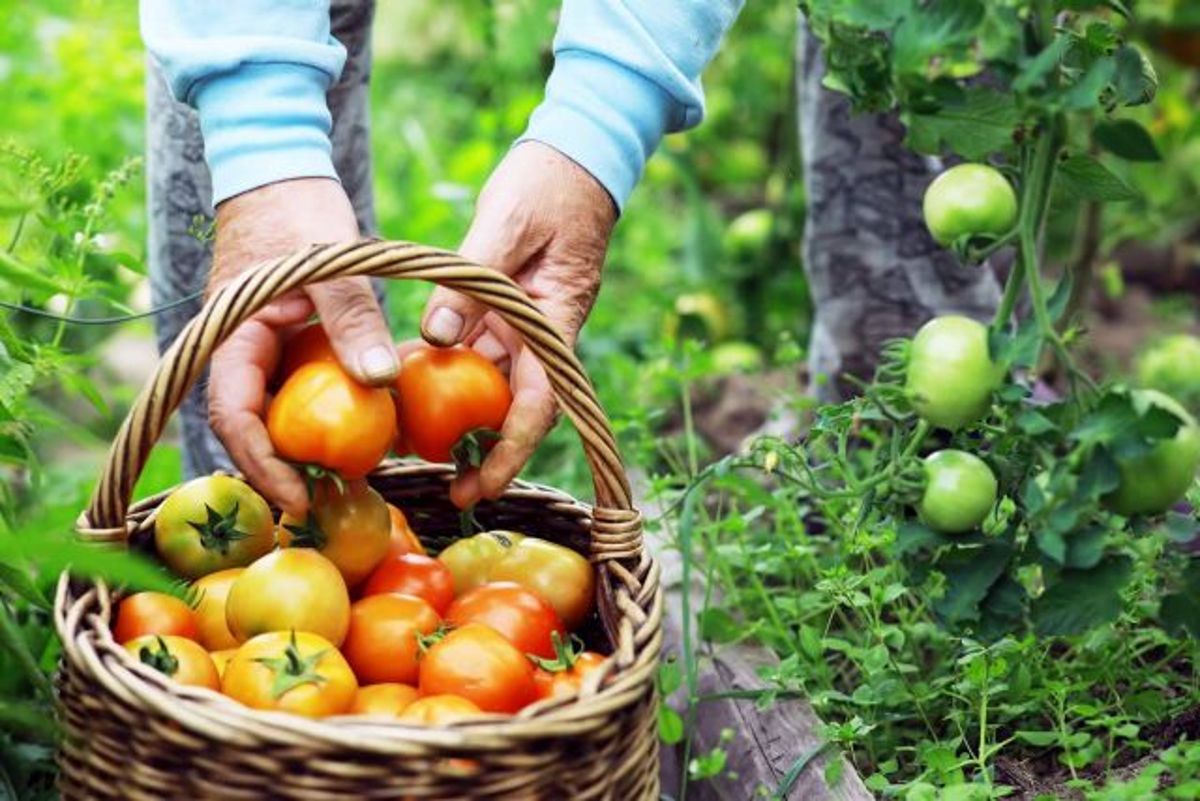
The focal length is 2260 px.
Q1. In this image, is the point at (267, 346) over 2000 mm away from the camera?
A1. Nope

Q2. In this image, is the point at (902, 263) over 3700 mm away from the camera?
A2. Nope

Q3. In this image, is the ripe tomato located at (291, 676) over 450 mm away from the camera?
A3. Yep

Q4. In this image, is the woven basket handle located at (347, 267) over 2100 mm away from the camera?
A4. Nope

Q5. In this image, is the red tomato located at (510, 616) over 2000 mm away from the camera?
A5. Nope

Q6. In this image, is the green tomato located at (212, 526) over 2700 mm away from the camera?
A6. Nope

